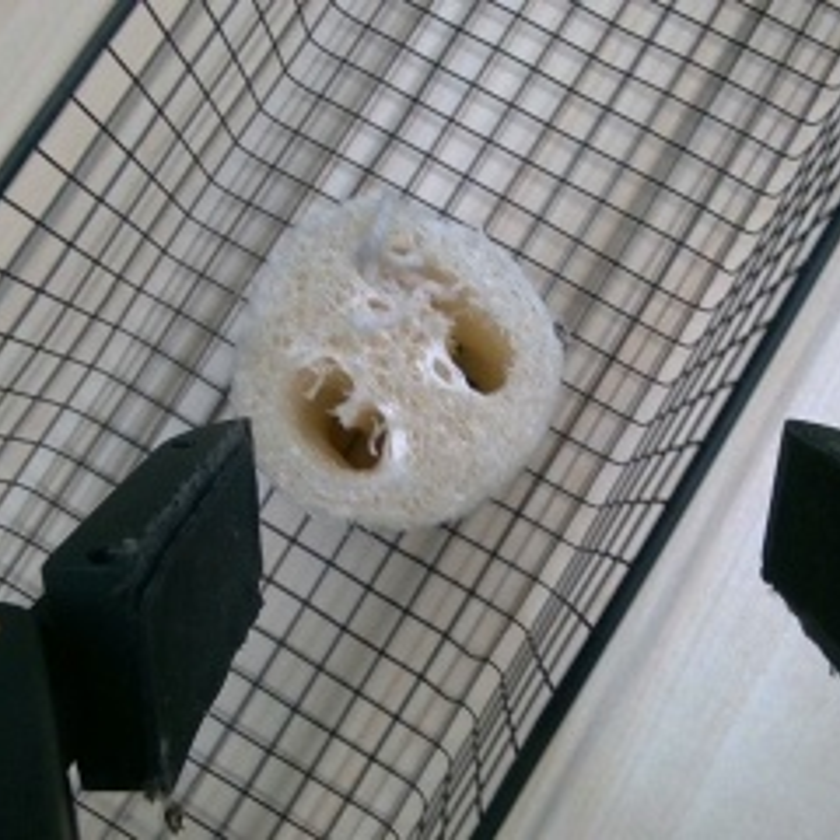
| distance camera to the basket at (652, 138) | 227 mm |
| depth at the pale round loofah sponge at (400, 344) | 140 mm |
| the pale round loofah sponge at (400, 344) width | 59 mm |
